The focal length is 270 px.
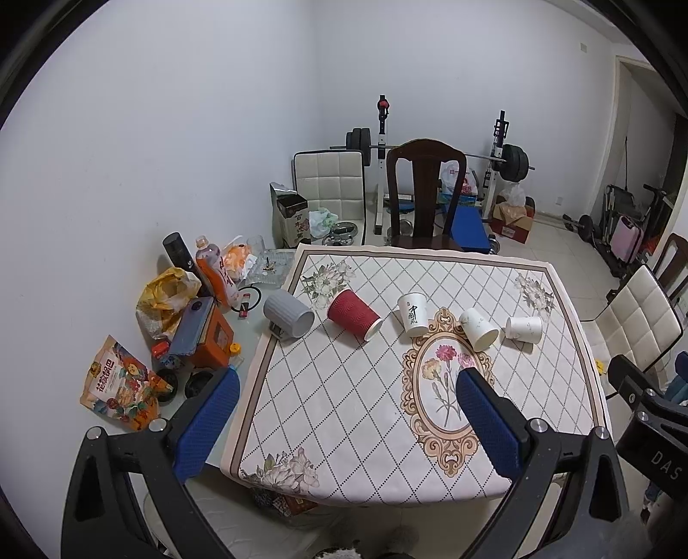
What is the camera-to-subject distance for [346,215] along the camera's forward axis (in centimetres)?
151.1

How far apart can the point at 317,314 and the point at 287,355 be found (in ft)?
0.444

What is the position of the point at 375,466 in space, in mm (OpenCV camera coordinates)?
(55, 323, 408)

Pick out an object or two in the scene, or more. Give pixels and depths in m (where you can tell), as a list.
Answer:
- orange box (207, 340): 0.498 m
- snack packet (118, 385)
- yellow bag (168, 297): 0.525 m
- juice bottle (215, 275): 0.614 m

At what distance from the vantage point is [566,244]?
1976mm

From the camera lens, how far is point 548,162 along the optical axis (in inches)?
71.71

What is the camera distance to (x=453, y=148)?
1.107 meters

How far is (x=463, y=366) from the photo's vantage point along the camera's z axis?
1.761ft

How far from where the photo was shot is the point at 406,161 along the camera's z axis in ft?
7.213

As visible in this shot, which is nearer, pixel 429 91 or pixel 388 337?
pixel 388 337

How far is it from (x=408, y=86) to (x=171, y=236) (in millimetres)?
2114

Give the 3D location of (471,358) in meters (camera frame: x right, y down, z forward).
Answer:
(0.290, 0.155, 0.547)

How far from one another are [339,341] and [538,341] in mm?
496

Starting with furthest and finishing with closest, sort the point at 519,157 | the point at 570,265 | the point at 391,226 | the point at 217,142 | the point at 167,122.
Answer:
the point at 570,265 → the point at 519,157 → the point at 391,226 → the point at 217,142 → the point at 167,122

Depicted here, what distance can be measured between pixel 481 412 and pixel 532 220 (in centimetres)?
242.3

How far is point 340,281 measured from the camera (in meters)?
0.748

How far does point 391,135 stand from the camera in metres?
1.977

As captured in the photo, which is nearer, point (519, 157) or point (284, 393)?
point (284, 393)
